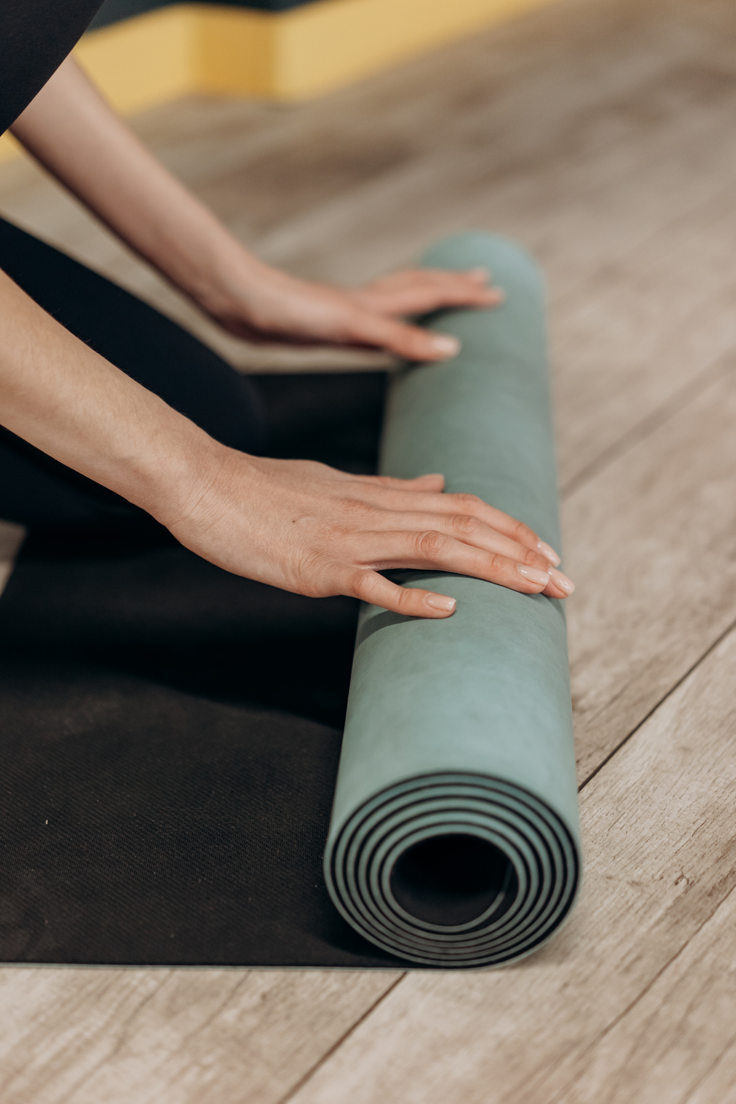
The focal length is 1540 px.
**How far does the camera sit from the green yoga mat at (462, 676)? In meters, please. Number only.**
0.753

